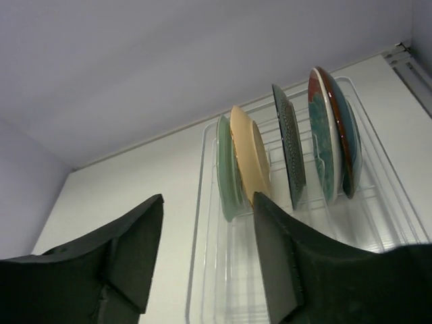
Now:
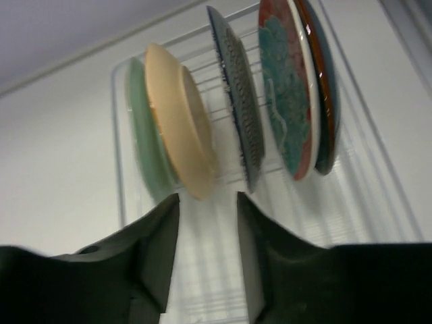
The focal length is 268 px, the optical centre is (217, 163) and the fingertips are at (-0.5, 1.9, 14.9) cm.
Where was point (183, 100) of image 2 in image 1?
[251, 139]
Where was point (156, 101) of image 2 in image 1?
[235, 135]
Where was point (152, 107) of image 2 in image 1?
[232, 138]
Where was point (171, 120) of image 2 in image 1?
[243, 149]
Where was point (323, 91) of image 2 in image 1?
[340, 131]
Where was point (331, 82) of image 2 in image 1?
[348, 128]
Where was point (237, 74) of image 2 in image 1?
[287, 120]
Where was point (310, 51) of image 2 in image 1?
[331, 106]
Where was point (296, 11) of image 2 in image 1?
[322, 83]
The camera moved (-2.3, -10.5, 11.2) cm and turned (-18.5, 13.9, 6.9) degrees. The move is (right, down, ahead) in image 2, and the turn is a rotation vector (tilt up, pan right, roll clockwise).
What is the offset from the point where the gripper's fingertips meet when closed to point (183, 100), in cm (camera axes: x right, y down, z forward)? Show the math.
In image 1: (251, 139)
Lens distortion: small
Without the rotation = (251, 139) rotated by (18.5, -13.9, -6.9) degrees = (176, 45)
Parallax in y = 45 − 100 = -55 px
Pixels from centre = 45 − 163 = -118 px
Depth = (focal length × move down − pixels from centre × move ahead) ÷ parallax = (268 × (-10.5) − (-118) × 11.2) ÷ (-55) = (-2814 − (-1321.6)) ÷ (-55) = -1492.4 ÷ (-55) = 27.1 cm
Right of the camera = (x − centre x) × depth ÷ focal length = (183 − 217) × 27.1 ÷ 268 = -3.4 cm
Down from the camera = (y − centre y) × depth ÷ focal length = (100 − 163) × 27.1 ÷ 268 = -6.4 cm
From the fingertips = (right, down, depth) − fingertips = (-3.4, -6.4, 27.1) − (-0.5, 1.9, 14.9) = (-2.9, -8.3, 12.2) cm
Between the fingers? no
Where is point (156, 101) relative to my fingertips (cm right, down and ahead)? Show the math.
In image 1: (235, 135)
Lens distortion: small
Without the rotation = (235, 135) rotated by (18.5, -13.9, -6.9) degrees = (158, 42)
Parallax in y = 42 − 101 = -59 px
Pixels from centre = 42 − 163 = -121 px
Depth = (focal length × move down − pixels from centre × move ahead) ÷ parallax = (268 × (-10.5) − (-121) × 11.2) ÷ (-59) = (-2814 − (-1355.2)) ÷ (-59) = -1458.8 ÷ (-59) = 24.7 cm
Right of the camera = (x − centre x) × depth ÷ focal length = (156 − 217) × 24.7 ÷ 268 = -5.6 cm
Down from the camera = (y − centre y) × depth ÷ focal length = (101 − 163) × 24.7 ÷ 268 = -5.7 cm
From the fingertips = (right, down, depth) − fingertips = (-5.6, -5.7, 24.7) − (-0.5, 1.9, 14.9) = (-5.1, -7.6, 9.8) cm
Between the fingers? no
